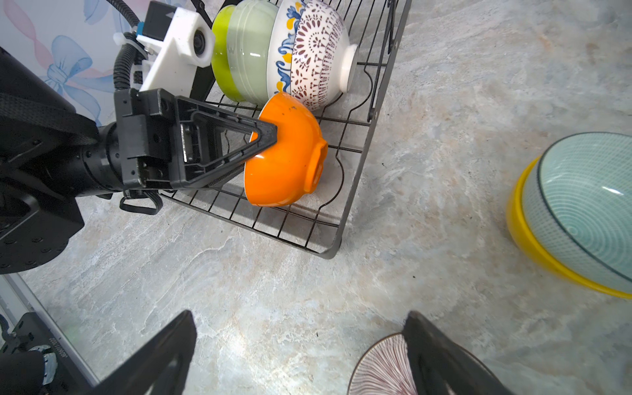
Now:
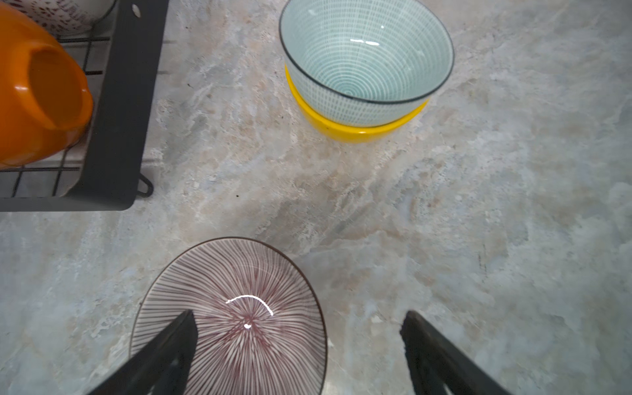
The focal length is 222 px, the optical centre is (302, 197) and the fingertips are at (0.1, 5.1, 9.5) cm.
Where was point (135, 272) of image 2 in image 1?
[317, 306]
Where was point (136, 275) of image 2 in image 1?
[317, 309]
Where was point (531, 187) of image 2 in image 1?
out of view
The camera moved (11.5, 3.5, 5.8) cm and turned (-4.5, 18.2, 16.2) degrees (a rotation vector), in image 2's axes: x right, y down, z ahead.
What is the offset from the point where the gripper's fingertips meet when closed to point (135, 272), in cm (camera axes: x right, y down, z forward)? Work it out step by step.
Match in image 1: (317, 306)
Lens distortion: small
Corrected for the turn = (317, 306) rotated by (4.5, -18.2, -16.2) degrees = (274, 288)
Disparity in x = 274 − 135 = 139 px
Pixels from centre = 274 − 302 = -28 px
Depth = (focal length × move right − pixels from centre × move ahead) / disparity = (222 × 11.5 − (-28) × 5.8) / 139 = (2553 − (-162.4)) / 139 = 2715.4 / 139 = 19.5 cm
Right of the camera ≈ -14.6 cm
Down from the camera ≈ 6.1 cm
Offset = (right, down, depth) − fingertips = (-14.6, 6.1, 19.5) − (0.1, 5.1, 9.5) = (-14.7, 1.0, 10.0) cm
Would the fingertips close on that exact spot? no
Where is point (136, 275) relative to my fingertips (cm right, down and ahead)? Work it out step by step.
Match in image 1: (317, 309)
Lens distortion: small
Corrected for the turn = (317, 309) rotated by (4.5, -18.2, -16.2) degrees = (275, 290)
Disparity in x = 275 − 136 = 139 px
Pixels from centre = 275 − 302 = -27 px
Depth = (focal length × move right − pixels from centre × move ahead) / disparity = (222 × 11.5 − (-27) × 5.8) / 139 = (2553 − (-156.6)) / 139 = 2709.6 / 139 = 19.5 cm
Right of the camera ≈ -14.6 cm
Down from the camera ≈ 6.4 cm
Offset = (right, down, depth) − fingertips = (-14.6, 6.4, 19.5) − (0.1, 5.1, 9.5) = (-14.7, 1.3, 10.0) cm
Would the fingertips close on that exact spot? no
